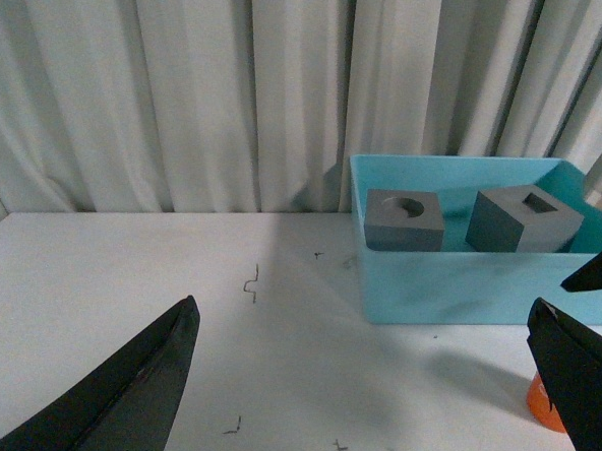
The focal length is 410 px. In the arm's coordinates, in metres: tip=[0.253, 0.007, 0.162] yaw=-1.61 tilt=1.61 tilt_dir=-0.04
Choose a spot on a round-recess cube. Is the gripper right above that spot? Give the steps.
Round-recess cube: pixel (404, 221)
Where the gripper would land: below the picture
Offset right in the picture: about 0.091 m
Offset up in the picture: about 0.314 m
Picture right, in the arm's axes = (cos(yaw), sin(yaw)) = (cos(-1.61), sin(-1.61)) = (-0.039, -0.999)
Picture up, in the arm's axes = (-sin(yaw), cos(yaw)) = (0.999, -0.039)
Move = offset right * picture right + offset up * picture up = 0.091 * (-0.039, -0.999) + 0.314 * (0.999, -0.039) = (0.310, -0.103) m
New position = tip + move = (0.253, 0.007) + (0.310, -0.103) = (0.563, -0.096) m
Length of the move = sqrt(0.310^2 + (-0.103)^2) = 0.327 m
Lined up (within 0.02 m)? 0.327 >= 0.02, so no
